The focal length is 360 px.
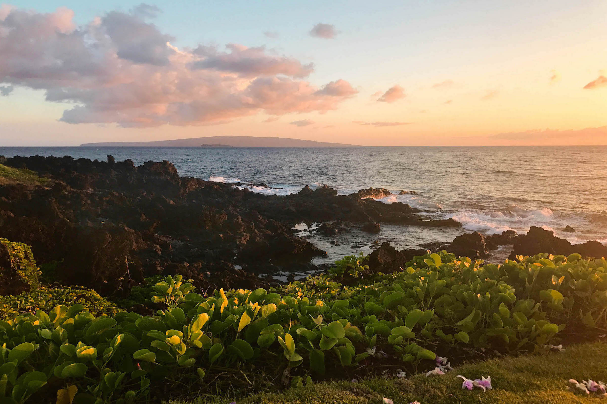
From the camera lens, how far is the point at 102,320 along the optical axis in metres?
2.53

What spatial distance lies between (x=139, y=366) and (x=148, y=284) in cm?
572

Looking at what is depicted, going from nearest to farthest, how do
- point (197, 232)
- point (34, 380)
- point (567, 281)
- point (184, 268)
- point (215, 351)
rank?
point (34, 380) → point (215, 351) → point (567, 281) → point (184, 268) → point (197, 232)

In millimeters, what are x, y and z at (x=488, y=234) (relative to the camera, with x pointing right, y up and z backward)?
(10330, -1815, -19969)

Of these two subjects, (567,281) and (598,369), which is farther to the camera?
(567,281)

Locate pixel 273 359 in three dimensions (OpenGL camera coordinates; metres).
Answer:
(-0.24, -1.25, -2.83)

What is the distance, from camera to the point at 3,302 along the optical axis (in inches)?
174

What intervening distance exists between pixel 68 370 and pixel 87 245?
6.36 metres

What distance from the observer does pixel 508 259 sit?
15.5 ft

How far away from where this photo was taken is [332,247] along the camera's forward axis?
16953mm

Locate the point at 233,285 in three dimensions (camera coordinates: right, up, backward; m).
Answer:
(-2.03, -2.42, -10.33)

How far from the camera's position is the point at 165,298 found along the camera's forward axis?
358cm

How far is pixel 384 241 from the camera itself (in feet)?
60.0

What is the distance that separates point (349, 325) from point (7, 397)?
2293 mm

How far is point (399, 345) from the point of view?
122 inches

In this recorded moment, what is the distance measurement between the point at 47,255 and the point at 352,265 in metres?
6.78

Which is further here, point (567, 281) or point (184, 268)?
point (184, 268)

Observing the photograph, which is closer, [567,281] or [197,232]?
[567,281]

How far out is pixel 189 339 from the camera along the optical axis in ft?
8.20

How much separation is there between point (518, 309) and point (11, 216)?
1006 cm

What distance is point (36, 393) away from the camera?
2.25 metres

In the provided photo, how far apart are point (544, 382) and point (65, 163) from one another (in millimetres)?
34151

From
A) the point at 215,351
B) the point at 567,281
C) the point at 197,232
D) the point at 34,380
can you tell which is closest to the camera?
the point at 34,380
